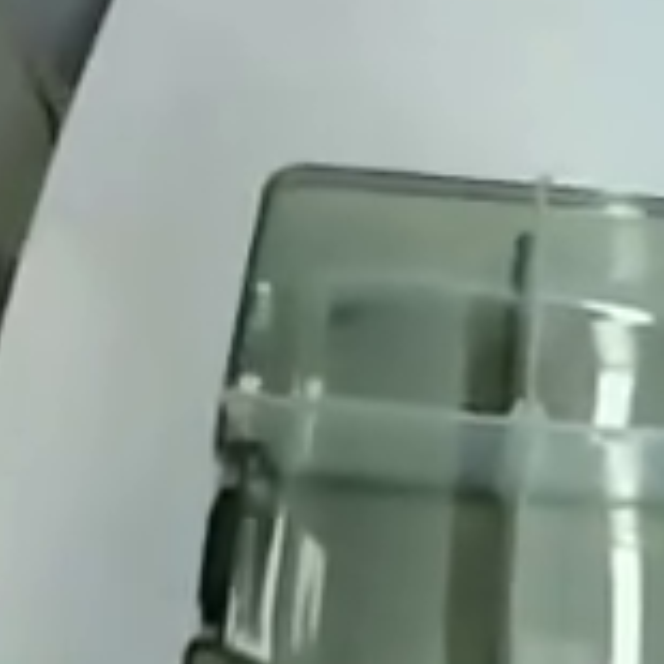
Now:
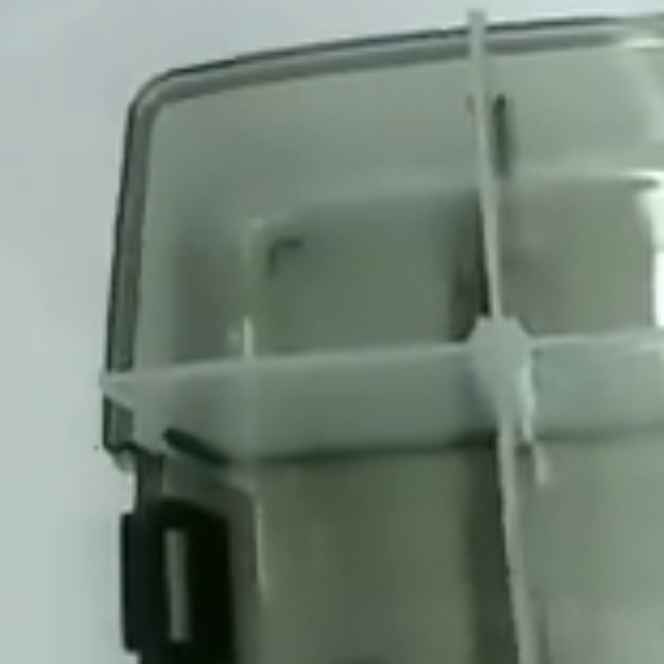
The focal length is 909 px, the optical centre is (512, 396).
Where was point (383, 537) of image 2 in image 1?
[386, 557]
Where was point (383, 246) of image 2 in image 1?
[422, 327]
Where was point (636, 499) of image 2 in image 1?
[578, 555]
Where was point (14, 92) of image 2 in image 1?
[119, 131]
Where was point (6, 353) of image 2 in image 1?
[84, 352]
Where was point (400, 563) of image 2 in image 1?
[397, 579]
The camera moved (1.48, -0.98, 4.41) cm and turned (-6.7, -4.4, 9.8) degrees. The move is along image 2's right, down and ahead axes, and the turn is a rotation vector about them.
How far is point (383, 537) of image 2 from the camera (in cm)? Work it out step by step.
Same point in image 1: (386, 557)
Lens distortion: small
With the camera's turn undone = (386, 557) rotated by (6.7, 4.4, -9.8) degrees = (477, 462)
Disparity in x = 477 − 383 = 94 px
Pixels from centre = 477 − 512 = -35 px
Depth = (focal length × move right − pixels from centre × move ahead) / disparity = (909 × 1.48 − (-35) × 4.41) / 94 = (1345.32 − (-154.35)) / 94 = 1499.67 / 94 = 16.0 cm
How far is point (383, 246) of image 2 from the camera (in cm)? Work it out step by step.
Same point in image 1: (422, 327)
Lens distortion: small
With the camera's turn undone = (422, 327) rotated by (6.7, 4.4, -9.8) degrees = (471, 230)
Disparity in x = 471 − 383 = 88 px
Pixels from centre = 471 − 512 = -41 px
Depth = (focal length × move right − pixels from centre × move ahead) / disparity = (909 × 1.48 − (-41) × 4.41) / 88 = (1345.32 − (-180.81)) / 88 = 1526.13 / 88 = 17.3 cm
